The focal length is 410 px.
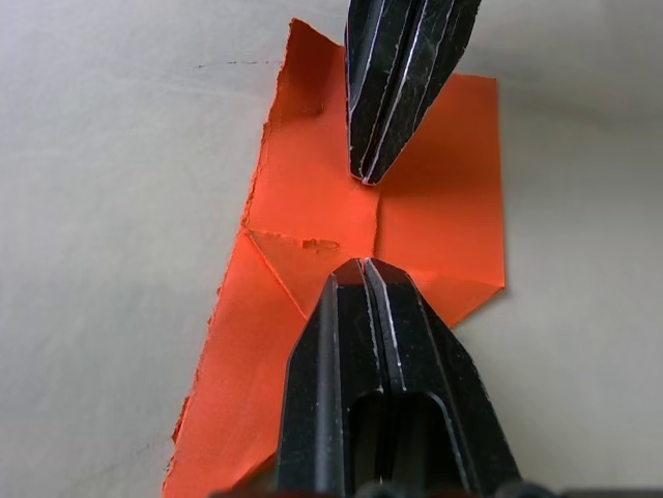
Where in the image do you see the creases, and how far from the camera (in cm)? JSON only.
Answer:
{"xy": [377, 223], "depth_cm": 11.3}

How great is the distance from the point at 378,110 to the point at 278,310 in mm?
54

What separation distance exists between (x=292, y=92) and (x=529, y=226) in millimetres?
83

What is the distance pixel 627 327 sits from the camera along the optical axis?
103 mm

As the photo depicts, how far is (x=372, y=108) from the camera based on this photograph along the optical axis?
0.101 metres

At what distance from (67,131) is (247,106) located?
0.186 feet

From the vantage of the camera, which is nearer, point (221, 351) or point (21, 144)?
point (221, 351)

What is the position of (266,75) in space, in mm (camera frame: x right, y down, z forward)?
(-22, -58, 137)

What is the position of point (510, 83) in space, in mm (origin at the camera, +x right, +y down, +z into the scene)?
(61, -56, 139)

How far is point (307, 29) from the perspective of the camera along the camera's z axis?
0.447 ft

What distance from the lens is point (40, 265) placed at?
105 millimetres

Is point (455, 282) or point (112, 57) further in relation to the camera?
point (112, 57)

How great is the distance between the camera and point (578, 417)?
93mm

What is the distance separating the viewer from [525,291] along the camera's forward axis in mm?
107

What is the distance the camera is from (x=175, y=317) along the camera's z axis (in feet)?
0.322

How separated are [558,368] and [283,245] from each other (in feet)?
0.242

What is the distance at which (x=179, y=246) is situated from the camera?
0.107m
